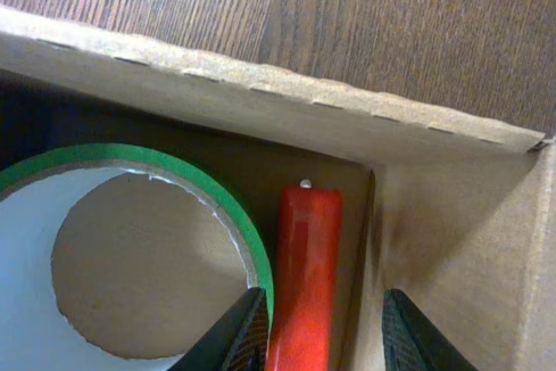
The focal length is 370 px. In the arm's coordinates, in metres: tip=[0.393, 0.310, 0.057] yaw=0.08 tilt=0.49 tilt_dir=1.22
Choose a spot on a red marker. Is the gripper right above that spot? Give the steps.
Red marker: pixel (310, 209)
Going straight down, the gripper lands at: (305, 272)
Offset right in the picture ≈ 0.003 m
Offset up in the picture ≈ 0.021 m
Picture right, in the arm's axes = (cos(yaw), sin(yaw)) = (cos(0.08), sin(0.08)) = (0.997, 0.080)
Picture up, in the arm's axes = (-sin(yaw), cos(yaw)) = (-0.080, 0.997)
Move = offset right * picture right + offset up * picture up = 0.003 * (0.997, 0.080) + 0.021 * (-0.080, 0.997) = (0.001, 0.021) m
Target = tip + move = (0.393, 0.310) + (0.001, 0.021) = (0.394, 0.331) m
Distance to move = sqrt(0.001^2 + 0.021^2) = 0.021 m
Lined up (within 0.02 m)? 0.021 >= 0.02, so no
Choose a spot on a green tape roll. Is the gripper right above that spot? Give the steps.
Green tape roll: pixel (98, 157)
Going straight down, the gripper lands at: (305, 272)
Offset right in the picture ≈ -0.058 m
Offset up in the picture ≈ 0.038 m
Picture right, in the arm's axes = (cos(yaw), sin(yaw)) = (cos(0.08), sin(0.08)) = (0.997, 0.080)
Picture up, in the arm's axes = (-sin(yaw), cos(yaw)) = (-0.080, 0.997)
Move = offset right * picture right + offset up * picture up = -0.058 * (0.997, 0.080) + 0.038 * (-0.080, 0.997) = (-0.061, 0.033) m
Target = tip + move = (0.393, 0.310) + (-0.061, 0.033) = (0.332, 0.343) m
Distance to move = sqrt((-0.061)^2 + 0.033^2) = 0.069 m
Lined up (within 0.02 m)? 0.069 >= 0.02, so no
